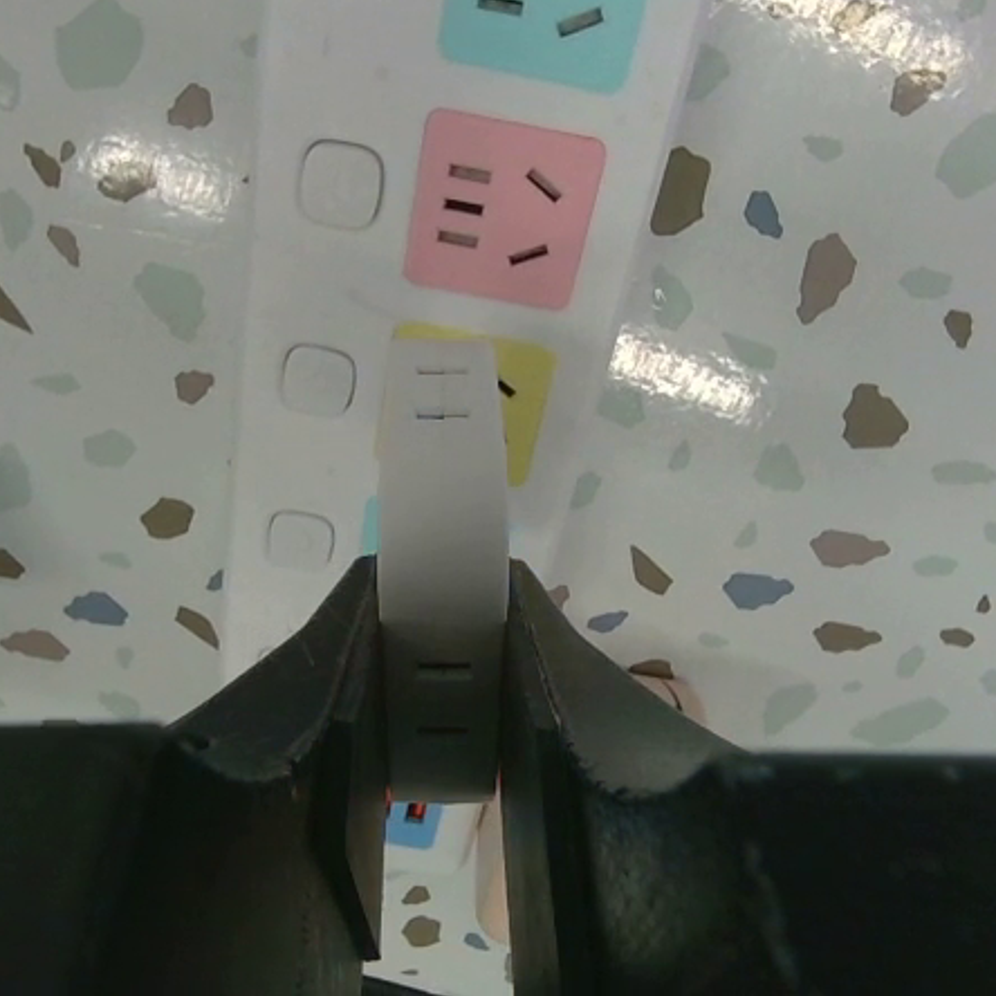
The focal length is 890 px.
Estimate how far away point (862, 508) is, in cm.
23.2
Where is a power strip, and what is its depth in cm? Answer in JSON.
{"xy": [472, 90], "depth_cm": 15.9}
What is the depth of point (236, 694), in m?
0.089
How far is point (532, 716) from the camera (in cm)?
8.3
